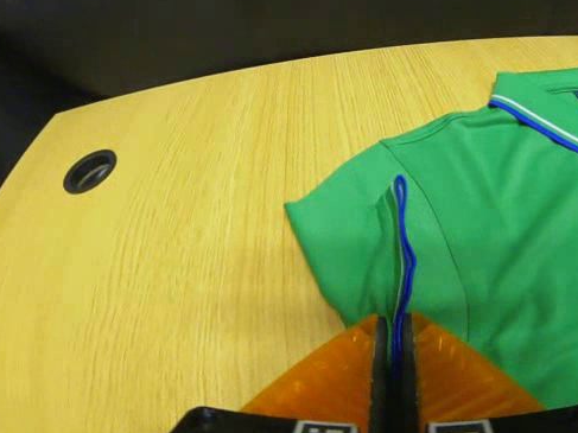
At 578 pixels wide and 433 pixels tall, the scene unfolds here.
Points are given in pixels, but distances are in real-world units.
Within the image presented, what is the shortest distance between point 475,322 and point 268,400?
97mm

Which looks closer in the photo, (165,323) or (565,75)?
(165,323)

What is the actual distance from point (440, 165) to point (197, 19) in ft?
0.88

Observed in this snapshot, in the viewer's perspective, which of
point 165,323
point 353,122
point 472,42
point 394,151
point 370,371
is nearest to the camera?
point 370,371

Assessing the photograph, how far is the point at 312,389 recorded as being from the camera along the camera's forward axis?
0.10 m

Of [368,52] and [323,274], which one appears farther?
[368,52]

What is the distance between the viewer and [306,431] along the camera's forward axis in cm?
7.3

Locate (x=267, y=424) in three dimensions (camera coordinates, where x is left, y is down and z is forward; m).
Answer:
(0.009, 0.054, 0.076)

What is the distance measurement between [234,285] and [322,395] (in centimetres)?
9.0

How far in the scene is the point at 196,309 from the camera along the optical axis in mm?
173

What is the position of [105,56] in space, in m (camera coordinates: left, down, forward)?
(0.206, -0.172, 0.332)

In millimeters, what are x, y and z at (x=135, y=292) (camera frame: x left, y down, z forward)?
(83, 46, 188)

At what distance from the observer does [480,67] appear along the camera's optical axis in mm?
266

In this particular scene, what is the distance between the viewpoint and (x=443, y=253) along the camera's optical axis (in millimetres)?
166

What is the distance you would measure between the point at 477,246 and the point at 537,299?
42 millimetres

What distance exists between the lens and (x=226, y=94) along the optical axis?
31.2cm

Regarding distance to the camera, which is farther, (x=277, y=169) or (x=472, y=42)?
(x=472, y=42)

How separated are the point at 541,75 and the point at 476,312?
0.722ft

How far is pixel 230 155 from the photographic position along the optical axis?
0.816 ft

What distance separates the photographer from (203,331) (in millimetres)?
164

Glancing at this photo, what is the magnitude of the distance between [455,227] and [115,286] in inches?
7.23

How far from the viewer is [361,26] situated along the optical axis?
30.3cm

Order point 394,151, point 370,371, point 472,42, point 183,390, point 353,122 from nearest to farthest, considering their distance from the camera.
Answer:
point 370,371 → point 183,390 → point 394,151 → point 353,122 → point 472,42
